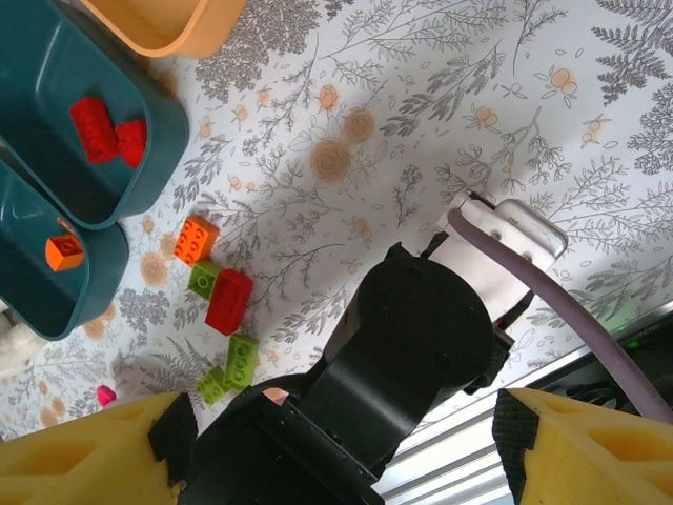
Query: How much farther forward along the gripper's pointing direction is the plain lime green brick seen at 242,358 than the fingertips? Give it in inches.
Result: 11.4 in
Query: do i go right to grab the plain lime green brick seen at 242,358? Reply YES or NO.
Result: NO
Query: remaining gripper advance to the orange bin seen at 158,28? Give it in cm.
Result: 39.2 cm
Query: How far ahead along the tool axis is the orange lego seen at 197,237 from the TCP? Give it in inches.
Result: 12.8 in
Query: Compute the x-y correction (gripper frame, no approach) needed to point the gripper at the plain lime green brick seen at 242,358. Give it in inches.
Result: left: 4.2 in, then down: 8.8 in
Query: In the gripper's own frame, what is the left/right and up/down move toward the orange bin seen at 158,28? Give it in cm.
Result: left: 17.9 cm, then up: 10.2 cm
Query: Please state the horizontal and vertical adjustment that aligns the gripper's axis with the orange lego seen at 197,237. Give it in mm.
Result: left: 147 mm, then down: 95 mm
